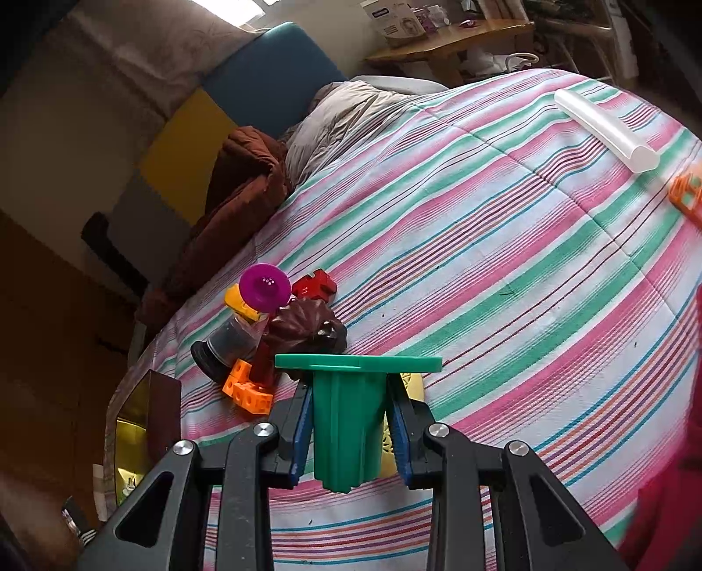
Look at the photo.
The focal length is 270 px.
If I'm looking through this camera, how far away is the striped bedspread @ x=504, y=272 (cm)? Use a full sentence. The camera sees the striped bedspread @ x=504, y=272 at a depth of 17.0 centimetres.
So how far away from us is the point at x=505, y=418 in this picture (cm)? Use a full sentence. The picture puts the point at x=505, y=418 at a depth of 12.9 centimetres.
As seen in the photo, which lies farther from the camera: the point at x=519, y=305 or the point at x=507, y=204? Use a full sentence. Looking at the point at x=519, y=305 and the point at x=507, y=204, the one further back is the point at x=507, y=204.
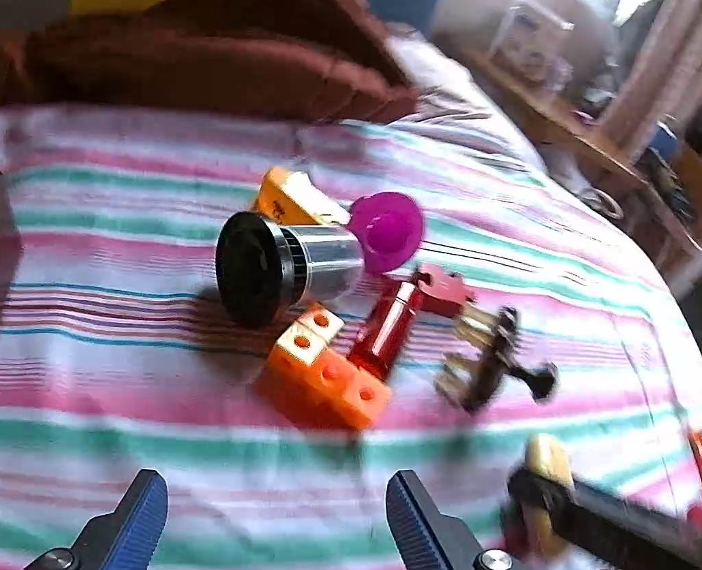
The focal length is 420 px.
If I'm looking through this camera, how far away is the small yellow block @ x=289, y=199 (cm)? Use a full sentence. The camera sees the small yellow block @ x=289, y=199 at a depth of 26.1 centimetres.
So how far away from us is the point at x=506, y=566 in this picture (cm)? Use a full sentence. The picture puts the point at x=506, y=566 at a depth of 6.7 centimetres.
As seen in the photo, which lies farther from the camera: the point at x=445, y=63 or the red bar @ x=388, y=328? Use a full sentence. Looking at the point at x=445, y=63 and the red bar @ x=388, y=328, the one further back is the point at x=445, y=63.
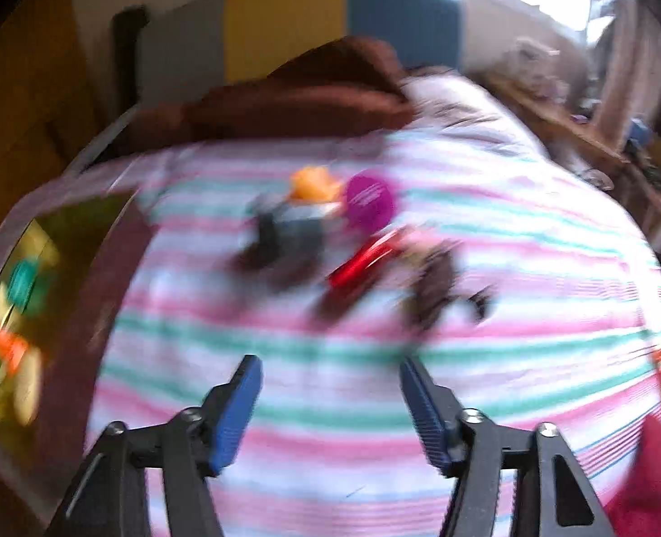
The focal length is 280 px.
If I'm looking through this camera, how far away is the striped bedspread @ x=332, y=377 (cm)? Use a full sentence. The camera sees the striped bedspread @ x=332, y=377 at a depth of 17.6 centimetres.
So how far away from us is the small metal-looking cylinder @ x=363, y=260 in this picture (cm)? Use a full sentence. The picture puts the small metal-looking cylinder @ x=363, y=260 at a depth of 20.9 centimetres.
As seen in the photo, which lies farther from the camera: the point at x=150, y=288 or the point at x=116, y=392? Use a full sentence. Looking at the point at x=150, y=288 and the point at x=116, y=392, the one further back is the point at x=150, y=288.
